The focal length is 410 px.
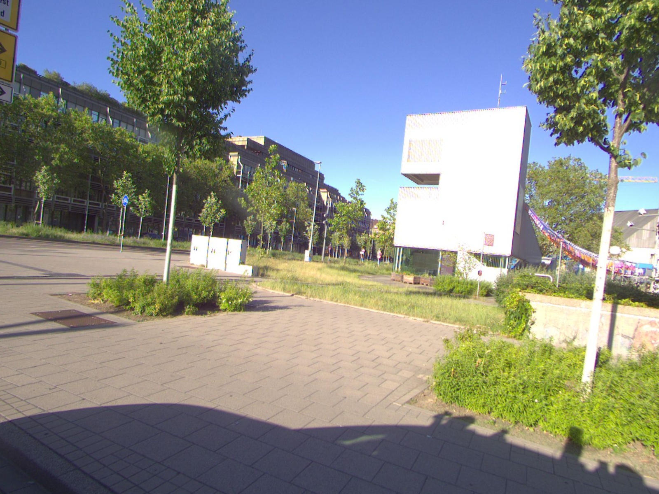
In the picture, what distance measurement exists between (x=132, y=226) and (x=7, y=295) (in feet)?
243

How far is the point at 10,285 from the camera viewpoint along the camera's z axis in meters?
8.37

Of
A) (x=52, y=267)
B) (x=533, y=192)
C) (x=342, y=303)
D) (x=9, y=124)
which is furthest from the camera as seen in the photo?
(x=533, y=192)

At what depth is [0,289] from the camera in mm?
7864

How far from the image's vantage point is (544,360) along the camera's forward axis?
15.8 feet

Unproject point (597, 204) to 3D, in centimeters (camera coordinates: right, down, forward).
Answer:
(4295, -656, 6440)

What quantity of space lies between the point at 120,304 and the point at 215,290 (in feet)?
5.34

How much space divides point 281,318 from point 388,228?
3931 centimetres

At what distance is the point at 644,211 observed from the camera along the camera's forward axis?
13.2 meters

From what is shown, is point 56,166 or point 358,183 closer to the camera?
point 358,183

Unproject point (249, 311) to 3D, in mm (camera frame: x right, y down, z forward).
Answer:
(-1599, 1245, 8201)

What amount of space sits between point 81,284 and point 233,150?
4709 mm

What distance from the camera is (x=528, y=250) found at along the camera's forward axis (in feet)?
134

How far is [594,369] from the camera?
4.31 metres

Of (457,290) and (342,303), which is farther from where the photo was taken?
(457,290)

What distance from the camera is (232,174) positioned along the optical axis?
78356 millimetres

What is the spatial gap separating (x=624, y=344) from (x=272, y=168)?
21.3 metres

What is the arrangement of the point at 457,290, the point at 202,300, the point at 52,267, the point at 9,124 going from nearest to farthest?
the point at 202,300 → the point at 52,267 → the point at 457,290 → the point at 9,124

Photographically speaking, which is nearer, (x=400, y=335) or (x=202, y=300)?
(x=400, y=335)

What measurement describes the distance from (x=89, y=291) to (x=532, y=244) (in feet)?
147

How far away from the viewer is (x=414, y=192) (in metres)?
34.4

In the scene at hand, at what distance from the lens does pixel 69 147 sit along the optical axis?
172ft

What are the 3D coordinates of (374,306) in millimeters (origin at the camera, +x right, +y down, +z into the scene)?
(1132, 1425, 10099)
